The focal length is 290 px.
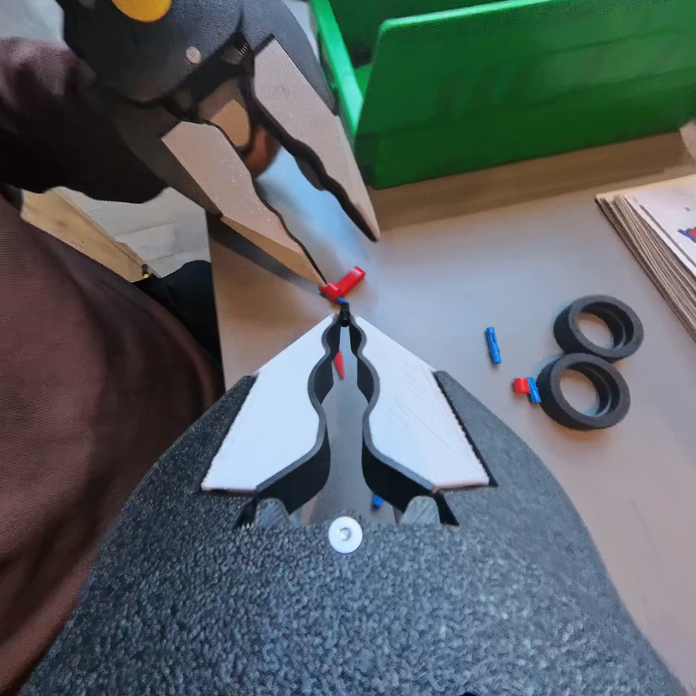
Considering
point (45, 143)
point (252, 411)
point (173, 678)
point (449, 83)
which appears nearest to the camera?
point (173, 678)

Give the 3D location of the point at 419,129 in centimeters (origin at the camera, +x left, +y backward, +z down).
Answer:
(-4.7, -19.3, -14.4)

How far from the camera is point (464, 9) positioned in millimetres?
139

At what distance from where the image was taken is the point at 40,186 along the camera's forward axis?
0.255 m

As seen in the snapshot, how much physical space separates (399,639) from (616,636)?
3.3cm

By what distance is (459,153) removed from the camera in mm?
219

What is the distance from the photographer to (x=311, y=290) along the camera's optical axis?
208mm

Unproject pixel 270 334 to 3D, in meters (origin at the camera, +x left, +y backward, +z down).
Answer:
(0.053, -0.197, -0.009)

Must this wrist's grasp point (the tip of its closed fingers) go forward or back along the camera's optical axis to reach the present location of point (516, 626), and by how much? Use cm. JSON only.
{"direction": "back", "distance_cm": 11.1}

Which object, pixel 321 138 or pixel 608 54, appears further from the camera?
pixel 608 54

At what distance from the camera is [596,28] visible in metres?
0.156

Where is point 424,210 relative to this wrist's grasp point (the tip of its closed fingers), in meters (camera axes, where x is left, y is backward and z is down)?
(-0.061, -0.076, -0.094)

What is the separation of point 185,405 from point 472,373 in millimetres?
216

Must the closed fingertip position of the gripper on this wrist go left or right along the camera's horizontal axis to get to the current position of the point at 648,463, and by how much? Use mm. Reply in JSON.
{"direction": "right", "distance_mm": 164}

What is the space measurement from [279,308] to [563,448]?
19.3cm

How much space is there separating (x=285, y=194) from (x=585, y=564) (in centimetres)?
26.9

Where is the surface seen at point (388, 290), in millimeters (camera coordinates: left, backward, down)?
(-28, -205, -41)

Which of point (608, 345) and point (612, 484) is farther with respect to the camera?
point (608, 345)

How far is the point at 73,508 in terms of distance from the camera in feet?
0.500

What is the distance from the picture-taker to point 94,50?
0.123 meters

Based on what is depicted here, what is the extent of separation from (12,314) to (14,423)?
6.1 centimetres

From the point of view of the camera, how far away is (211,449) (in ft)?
0.233

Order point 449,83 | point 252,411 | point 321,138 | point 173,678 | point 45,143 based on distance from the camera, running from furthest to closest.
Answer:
point 45,143 → point 449,83 → point 321,138 → point 252,411 → point 173,678

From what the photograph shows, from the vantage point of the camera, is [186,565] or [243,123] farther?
[243,123]

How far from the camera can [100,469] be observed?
167mm

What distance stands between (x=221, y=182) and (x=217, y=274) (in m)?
0.085

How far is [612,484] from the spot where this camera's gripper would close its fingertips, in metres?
0.166
